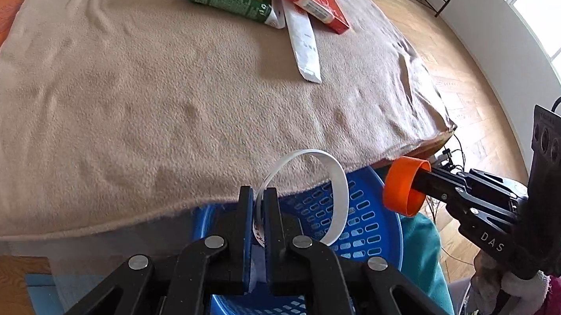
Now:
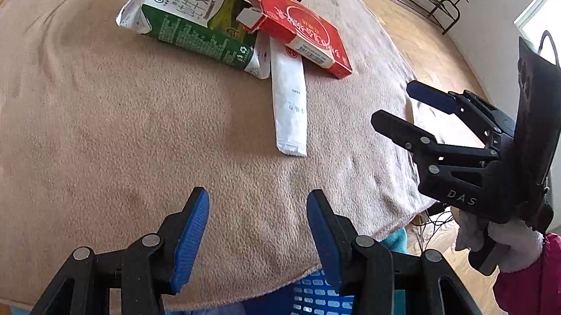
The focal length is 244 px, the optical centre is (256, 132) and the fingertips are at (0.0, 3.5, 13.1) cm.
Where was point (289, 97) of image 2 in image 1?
[303, 38]
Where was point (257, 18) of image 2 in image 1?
out of view
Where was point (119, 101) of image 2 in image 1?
[169, 42]
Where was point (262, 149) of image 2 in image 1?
[287, 75]
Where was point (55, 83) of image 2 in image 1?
[108, 33]
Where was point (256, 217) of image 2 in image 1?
[289, 123]
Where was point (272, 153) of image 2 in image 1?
[295, 79]
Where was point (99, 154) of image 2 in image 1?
[155, 78]
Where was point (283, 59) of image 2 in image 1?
[294, 14]
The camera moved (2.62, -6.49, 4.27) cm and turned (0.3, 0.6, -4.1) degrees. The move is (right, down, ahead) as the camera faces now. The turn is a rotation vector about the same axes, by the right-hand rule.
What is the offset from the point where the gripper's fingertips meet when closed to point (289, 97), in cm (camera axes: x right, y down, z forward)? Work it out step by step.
In image 1: (303, 38)
Lens distortion: too large to triangulate
Depth by eye ≈ 19.9 cm
Right of the camera = (x - centre x) * depth / focal length = (289 - 256) * 19.9 / 244 = 2.7 cm
Down from the camera = (y - centre y) * depth / focal length = (97 - 132) * 19.9 / 244 = -2.9 cm
From the fingertips = (right, down, depth) - fingertips = (2.7, -2.9, 19.9) - (0.0, 3.5, 13.1) = (2.7, -6.4, 6.8) cm
Between the fingers? no
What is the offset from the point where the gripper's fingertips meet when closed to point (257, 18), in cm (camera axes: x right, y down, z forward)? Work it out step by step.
In image 1: out of view, so can't triangulate
Depth by eye ≈ 17.5 cm
Right of the camera ≈ 0.1 cm
Down from the camera ≈ -8.8 cm
From the fingertips = (right, down, depth) - fingertips = (0.1, -8.8, 17.5) - (0.0, 3.5, 13.1) = (0.1, -12.3, 4.4) cm
Between the fingers? no
